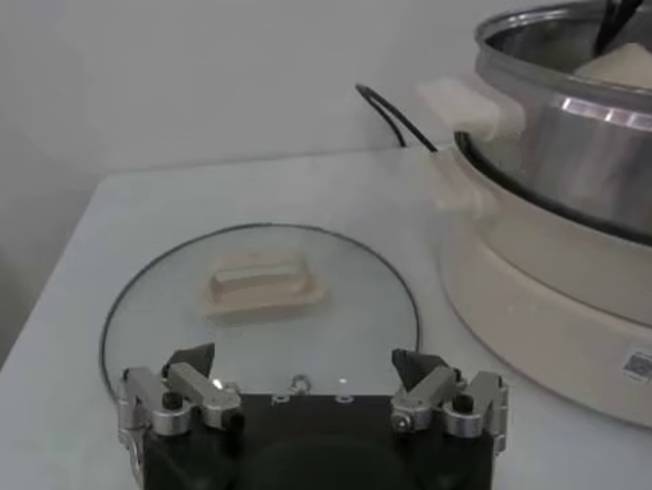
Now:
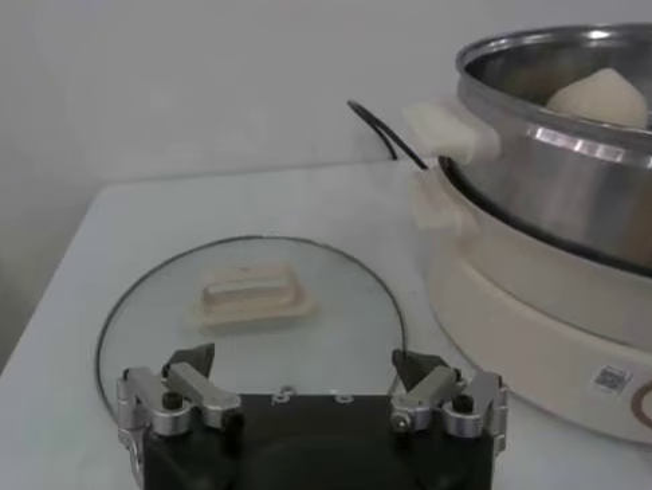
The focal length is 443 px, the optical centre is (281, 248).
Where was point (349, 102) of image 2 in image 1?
[357, 86]
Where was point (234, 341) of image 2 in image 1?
[243, 331]
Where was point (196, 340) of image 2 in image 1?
[203, 331]
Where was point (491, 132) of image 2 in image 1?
[515, 105]
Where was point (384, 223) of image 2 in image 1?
[394, 210]
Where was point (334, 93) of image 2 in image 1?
[342, 78]
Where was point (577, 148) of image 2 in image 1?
[608, 118]
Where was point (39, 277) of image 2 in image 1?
[42, 269]
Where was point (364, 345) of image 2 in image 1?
[377, 333]
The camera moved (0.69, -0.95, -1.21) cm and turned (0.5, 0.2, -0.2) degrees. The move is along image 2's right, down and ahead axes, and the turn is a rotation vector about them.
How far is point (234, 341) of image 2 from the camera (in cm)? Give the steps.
In image 1: (243, 331)
Lens distortion: small
Without the rotation = (243, 331) rotated by (-0.5, -0.2, 0.2) degrees = (241, 335)
Shift in x = 241 − 234 = 7 px, too small to triangulate
Depth ≈ 38.9 cm
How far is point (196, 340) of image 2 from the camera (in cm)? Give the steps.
In image 1: (203, 331)
Lens distortion: small
Without the rotation = (203, 331) rotated by (-0.5, -0.2, 0.2) degrees = (201, 335)
Shift in x = 201 − 196 = 5 px, too small to triangulate
Depth ≈ 39.2 cm
